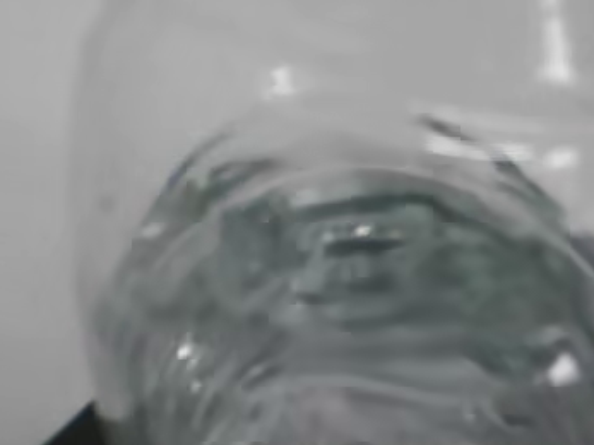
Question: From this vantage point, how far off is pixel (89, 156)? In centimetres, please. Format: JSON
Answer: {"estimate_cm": 27.6}

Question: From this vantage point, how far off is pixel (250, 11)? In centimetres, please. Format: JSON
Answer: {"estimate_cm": 35.6}

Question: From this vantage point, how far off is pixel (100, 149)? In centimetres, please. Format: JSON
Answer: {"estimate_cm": 27.9}

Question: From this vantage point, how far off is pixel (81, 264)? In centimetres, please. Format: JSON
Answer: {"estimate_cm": 23.4}

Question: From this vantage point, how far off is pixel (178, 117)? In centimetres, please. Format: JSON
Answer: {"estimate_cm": 29.6}

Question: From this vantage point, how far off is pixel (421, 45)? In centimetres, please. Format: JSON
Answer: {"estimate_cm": 34.0}

